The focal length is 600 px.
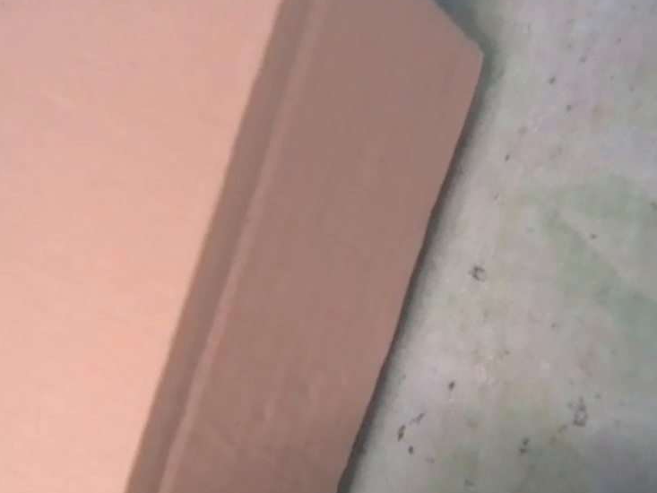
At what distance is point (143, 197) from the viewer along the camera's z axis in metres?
0.084

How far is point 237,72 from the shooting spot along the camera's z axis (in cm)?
8.4

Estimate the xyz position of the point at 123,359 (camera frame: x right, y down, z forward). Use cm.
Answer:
(-2.7, 1.5, 8.0)

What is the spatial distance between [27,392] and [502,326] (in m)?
0.077

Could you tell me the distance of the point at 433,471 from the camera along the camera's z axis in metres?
0.105

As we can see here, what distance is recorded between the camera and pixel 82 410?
0.080 metres

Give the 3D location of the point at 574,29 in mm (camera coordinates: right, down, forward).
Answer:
(45, -36, 116)

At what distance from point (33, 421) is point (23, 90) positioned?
4.5cm

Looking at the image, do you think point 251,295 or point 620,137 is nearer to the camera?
point 251,295

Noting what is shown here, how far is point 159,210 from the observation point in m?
0.083

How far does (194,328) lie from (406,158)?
46 millimetres

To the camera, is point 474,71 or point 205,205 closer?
point 205,205

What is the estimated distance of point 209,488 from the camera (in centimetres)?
8.5

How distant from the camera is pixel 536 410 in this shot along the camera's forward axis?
0.103 metres

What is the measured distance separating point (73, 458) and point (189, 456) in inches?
0.60

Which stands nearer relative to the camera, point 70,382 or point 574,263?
point 70,382

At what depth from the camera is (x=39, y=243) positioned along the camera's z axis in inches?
3.46

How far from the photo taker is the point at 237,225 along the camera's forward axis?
84mm

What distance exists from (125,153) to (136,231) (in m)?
0.011

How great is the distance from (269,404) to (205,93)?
0.043m

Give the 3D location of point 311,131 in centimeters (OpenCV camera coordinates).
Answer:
(-0.2, -1.5, 9.1)
